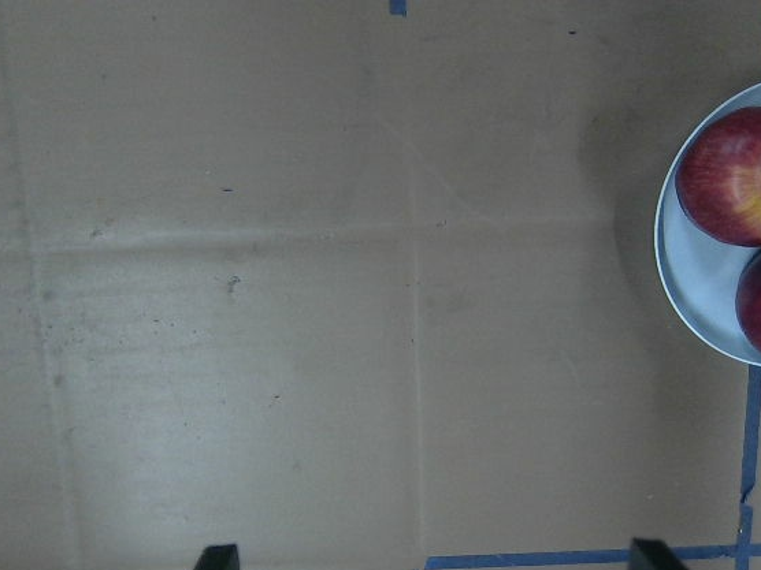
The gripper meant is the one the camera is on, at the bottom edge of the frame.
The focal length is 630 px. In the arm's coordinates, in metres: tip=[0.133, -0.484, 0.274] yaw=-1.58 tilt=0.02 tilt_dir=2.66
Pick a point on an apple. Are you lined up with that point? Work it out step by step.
Apple: at (746, 178)
Where the gripper would land: (406, 368)
Error right in the image ≈ 0.184 m
Error up in the image ≈ 0.116 m
Image right, in the arm's axes = (cos(yaw), sin(yaw)) = (cos(-1.58), sin(-1.58)) = (-0.009, -1.000)
Image up, in the arm's axes = (-sin(yaw), cos(yaw)) = (1.000, -0.009)
Move = error right × image right + error up × image up = 0.184 × (-0.009, -1.000) + 0.116 × (1.000, -0.009) = (0.114, -0.185) m
Target = tip + move = (0.133, -0.484) + (0.114, -0.185) = (0.247, -0.669) m
Length of the move = √(0.114² + (-0.185)²) = 0.217 m
Lined up (within 0.02 m)? 0.217 ≥ 0.02, so no
